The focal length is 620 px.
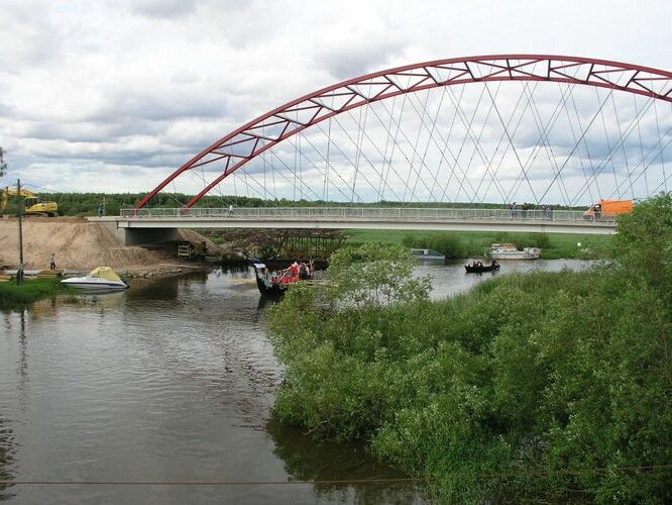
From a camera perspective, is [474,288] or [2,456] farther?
[474,288]

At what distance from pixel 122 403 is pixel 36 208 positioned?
2207 inches

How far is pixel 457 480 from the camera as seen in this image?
15008 mm

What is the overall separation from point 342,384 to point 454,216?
29.0 metres

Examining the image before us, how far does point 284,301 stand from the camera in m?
23.4

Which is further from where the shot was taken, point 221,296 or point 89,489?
point 221,296

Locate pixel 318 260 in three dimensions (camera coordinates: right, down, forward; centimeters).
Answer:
(-194, 83, 6856)

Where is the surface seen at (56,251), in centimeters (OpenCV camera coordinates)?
(-2626, -5, 5856)

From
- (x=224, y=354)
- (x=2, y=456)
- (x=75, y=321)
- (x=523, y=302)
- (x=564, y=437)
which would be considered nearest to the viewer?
(x=564, y=437)

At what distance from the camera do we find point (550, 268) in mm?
64625

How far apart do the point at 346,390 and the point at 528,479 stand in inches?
227

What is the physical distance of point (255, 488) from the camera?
1562 centimetres

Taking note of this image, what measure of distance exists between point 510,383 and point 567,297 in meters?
2.65

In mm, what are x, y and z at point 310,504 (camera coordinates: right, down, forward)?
(-613, 5995, 14867)

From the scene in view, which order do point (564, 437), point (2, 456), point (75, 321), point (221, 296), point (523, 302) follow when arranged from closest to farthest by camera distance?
point (564, 437), point (2, 456), point (523, 302), point (75, 321), point (221, 296)

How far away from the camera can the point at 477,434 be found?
16.5 meters

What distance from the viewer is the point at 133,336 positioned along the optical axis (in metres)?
31.6

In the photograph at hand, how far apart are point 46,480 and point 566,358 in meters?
13.3

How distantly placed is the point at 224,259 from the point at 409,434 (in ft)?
187

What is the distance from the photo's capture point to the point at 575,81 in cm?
4450

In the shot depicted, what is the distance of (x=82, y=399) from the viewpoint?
2159 cm

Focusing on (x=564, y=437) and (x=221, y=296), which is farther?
(x=221, y=296)

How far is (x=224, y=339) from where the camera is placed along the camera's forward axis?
3162 cm
